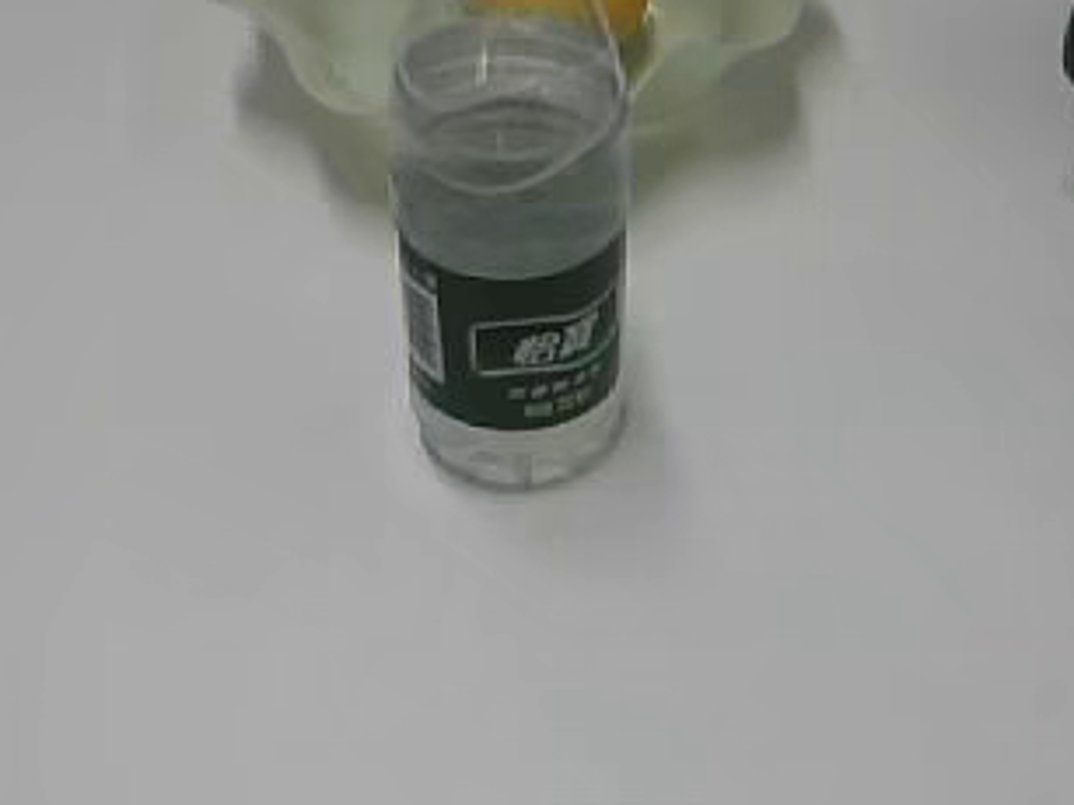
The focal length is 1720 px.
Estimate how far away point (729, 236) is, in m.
0.54
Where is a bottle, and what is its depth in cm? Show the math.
Location: (509, 103)
Endpoints: (393, 148), (627, 148)
Size in pixels = 627 - 393 = 234 px
Actual size ≈ 5.5 cm
Depth = focal length × actual size / size in pixels = 1720 × 5.5 / 234 = 40.4 cm
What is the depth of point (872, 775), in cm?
40.8
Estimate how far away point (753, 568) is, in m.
0.45
